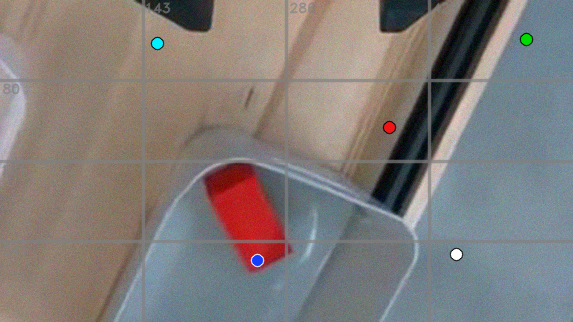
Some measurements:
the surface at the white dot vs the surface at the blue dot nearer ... the surface at the blue dot
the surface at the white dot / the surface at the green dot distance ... 22.4 inches
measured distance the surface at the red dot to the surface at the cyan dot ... 6.3 inches
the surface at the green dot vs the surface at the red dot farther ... the surface at the green dot
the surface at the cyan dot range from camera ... 13.6 inches
